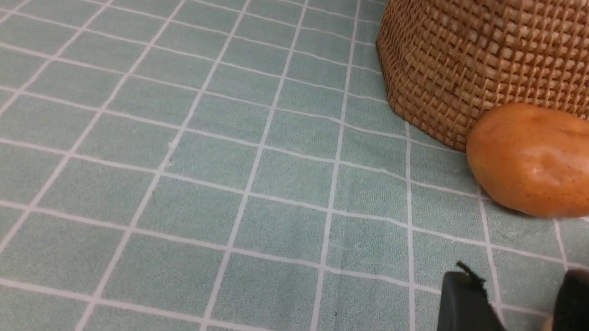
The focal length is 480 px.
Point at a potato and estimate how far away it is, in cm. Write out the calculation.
Position in the image: (543, 161)
Edges: (533, 216), (555, 109)
Size in pixels = sqrt((555 - 533)^2 + (216 - 109)^2) = 109 px
Actual size ≈ 6.8 cm
Depth = focal length * actual size / size in pixels = 480 * 6.8 / 109 = 29.9 cm
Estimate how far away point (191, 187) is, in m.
0.268
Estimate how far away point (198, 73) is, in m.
0.343
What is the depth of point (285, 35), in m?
0.404
